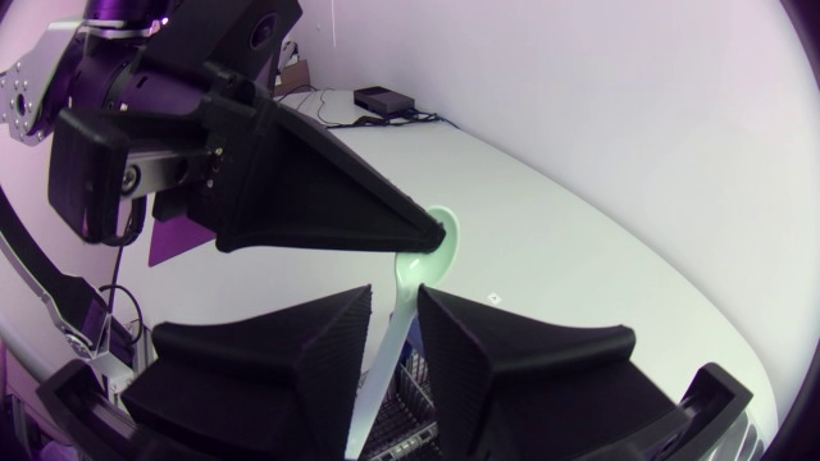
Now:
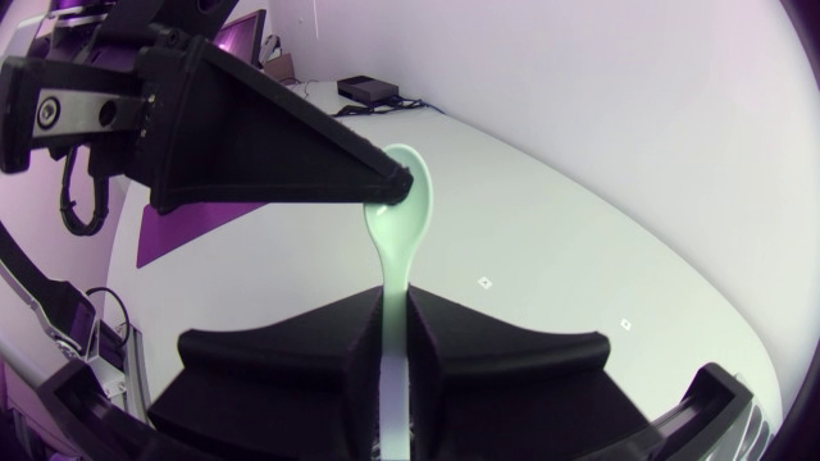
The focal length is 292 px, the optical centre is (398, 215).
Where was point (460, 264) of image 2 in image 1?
[471, 278]
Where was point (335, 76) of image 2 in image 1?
[351, 85]
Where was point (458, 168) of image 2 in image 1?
[471, 183]
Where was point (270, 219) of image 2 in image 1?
hidden
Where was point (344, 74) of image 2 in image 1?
[360, 84]
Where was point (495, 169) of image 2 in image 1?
[507, 186]
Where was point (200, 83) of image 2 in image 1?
moved
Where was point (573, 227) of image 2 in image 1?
[581, 245]
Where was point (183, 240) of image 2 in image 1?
[198, 242]
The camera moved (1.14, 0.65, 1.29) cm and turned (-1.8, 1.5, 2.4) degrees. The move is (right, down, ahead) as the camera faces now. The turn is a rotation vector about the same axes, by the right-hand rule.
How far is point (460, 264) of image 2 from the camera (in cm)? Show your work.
Match in image 1: (471, 278)
Lens distortion: small
Corrected for the turn = (471, 278) rotated by (1.8, -1.5, -2.4) degrees = (465, 265)
Parallax in x = 465 - 460 = 5 px, too small to triangulate
Depth ~ 41.2 cm
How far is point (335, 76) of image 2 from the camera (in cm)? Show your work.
Match in image 1: (351, 85)
Lens distortion: too large to triangulate
Depth ~ 132.3 cm
